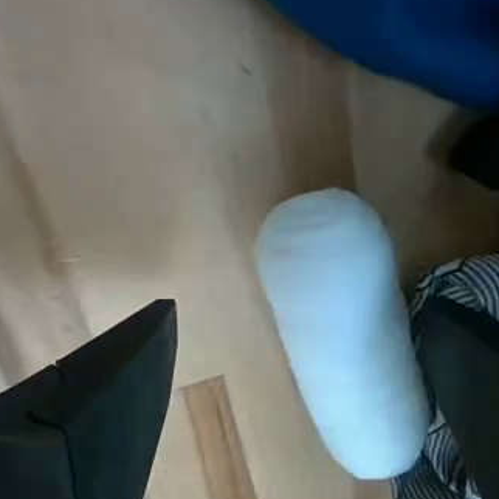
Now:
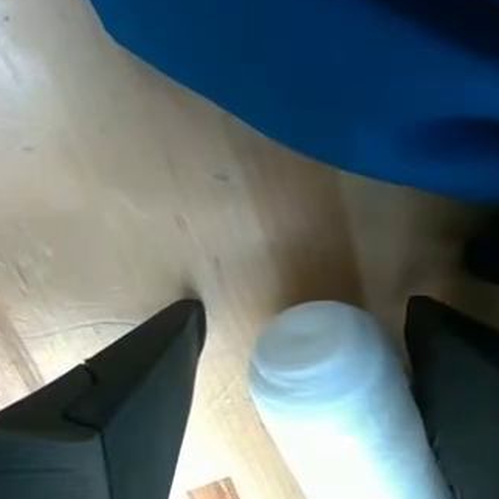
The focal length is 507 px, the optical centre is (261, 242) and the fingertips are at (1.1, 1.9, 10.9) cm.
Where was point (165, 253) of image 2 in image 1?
[186, 142]
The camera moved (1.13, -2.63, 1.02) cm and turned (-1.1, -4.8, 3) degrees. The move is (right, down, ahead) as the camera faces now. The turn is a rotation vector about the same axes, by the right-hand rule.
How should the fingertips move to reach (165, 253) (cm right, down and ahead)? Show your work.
Same point in image 1: (186, 142)
Lens distortion: small
Corrected for the turn = (186, 142) rotated by (1.1, 4.8, -3) degrees = (223, 136)
Disparity in y = 136 - 253 = -117 px
Pixels from centre = 136 - 242 = -106 px
Depth = (focal length * move down - pixels from centre * move ahead) / disparity = (507 * (-2.63) - (-106) * 1.02) / (-117) = (-1333.41 - (-108.12)) / (-117) = -1225.29 / (-117) = 10.5 cm
Right of the camera = (x - centre x) * depth / focal length = (165 - 261) * 10.5 / 507 = -2.0 cm
Down from the camera = (y - centre y) * depth / focal length = (253 - 242) * 10.5 / 507 = 0.2 cm
From the fingertips = (right, down, depth) - fingertips = (-2.0, 0.2, 10.5) - (1.1, 1.9, 10.9) = (-3.1, -1.7, -0.4) cm
If I closed now, would that point be between the fingertips? maybe
